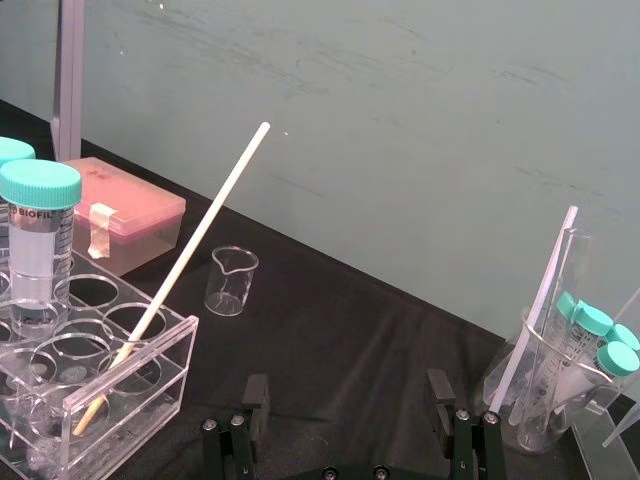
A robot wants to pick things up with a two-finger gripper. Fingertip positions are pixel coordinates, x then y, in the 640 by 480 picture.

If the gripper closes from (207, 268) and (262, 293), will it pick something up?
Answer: Yes

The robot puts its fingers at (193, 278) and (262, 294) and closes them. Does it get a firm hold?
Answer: Yes

